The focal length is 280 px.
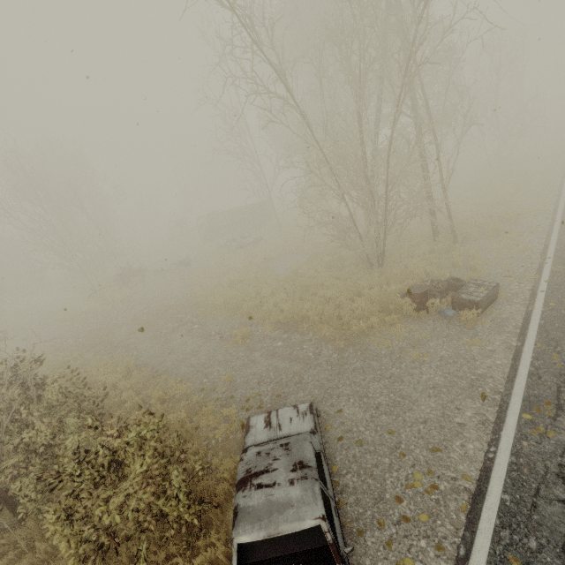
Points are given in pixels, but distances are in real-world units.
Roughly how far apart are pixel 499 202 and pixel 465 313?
41.0 feet

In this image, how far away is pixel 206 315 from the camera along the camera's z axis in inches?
551

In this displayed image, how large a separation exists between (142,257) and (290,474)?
3239cm

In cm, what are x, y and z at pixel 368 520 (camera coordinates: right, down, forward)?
(142, 393, 467)

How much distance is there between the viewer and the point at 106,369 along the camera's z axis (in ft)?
37.4

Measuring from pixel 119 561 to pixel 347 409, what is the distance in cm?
517

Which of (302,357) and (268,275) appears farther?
(268,275)

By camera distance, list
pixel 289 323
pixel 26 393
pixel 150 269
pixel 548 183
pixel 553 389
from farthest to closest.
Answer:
1. pixel 150 269
2. pixel 548 183
3. pixel 289 323
4. pixel 26 393
5. pixel 553 389

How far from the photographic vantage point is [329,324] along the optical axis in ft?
33.4

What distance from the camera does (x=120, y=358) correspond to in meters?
12.4

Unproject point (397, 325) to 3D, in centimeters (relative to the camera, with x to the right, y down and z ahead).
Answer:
(364, 135, 892)

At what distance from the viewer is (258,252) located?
20.4m

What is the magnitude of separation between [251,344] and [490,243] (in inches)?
441

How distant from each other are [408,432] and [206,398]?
5703 mm

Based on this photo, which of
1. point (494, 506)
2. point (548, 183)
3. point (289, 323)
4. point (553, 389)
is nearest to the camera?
point (494, 506)

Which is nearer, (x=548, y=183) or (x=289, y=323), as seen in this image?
(x=289, y=323)

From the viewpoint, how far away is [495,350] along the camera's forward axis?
7043mm

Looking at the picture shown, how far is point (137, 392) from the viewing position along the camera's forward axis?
32.4 feet

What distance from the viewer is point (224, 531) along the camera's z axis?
5.13m

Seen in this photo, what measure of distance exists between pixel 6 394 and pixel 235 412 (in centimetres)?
572

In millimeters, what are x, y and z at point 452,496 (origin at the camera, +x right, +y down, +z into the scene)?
(2785, 3508, 4629)

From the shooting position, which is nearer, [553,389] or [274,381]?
[553,389]

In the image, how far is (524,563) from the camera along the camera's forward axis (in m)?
3.66
